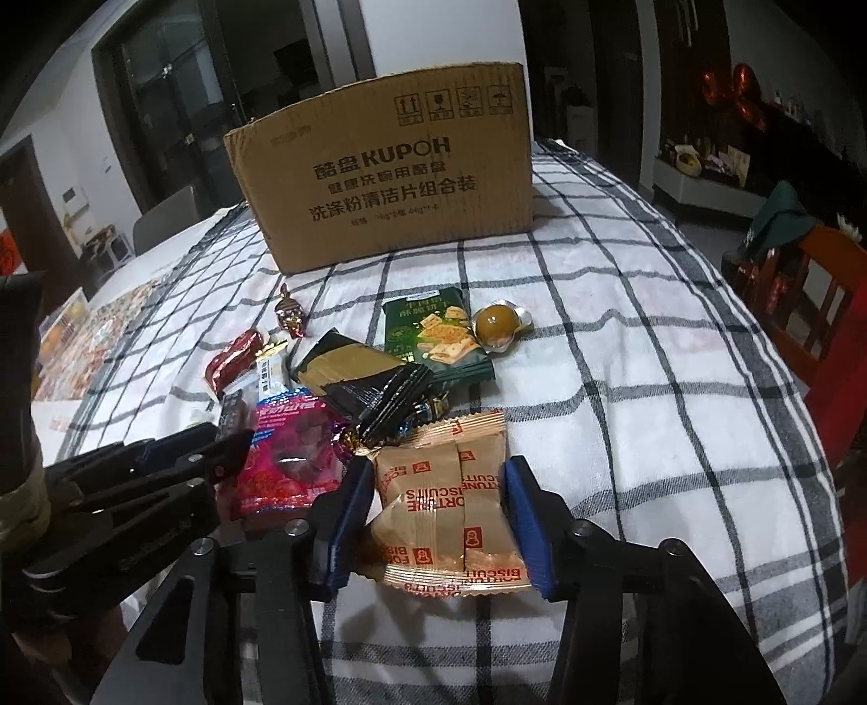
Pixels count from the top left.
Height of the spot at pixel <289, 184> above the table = 8.8 centimetres
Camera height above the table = 13.6 centimetres
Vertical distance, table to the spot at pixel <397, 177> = 6.8 centimetres
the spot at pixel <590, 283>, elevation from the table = 0.0 centimetres
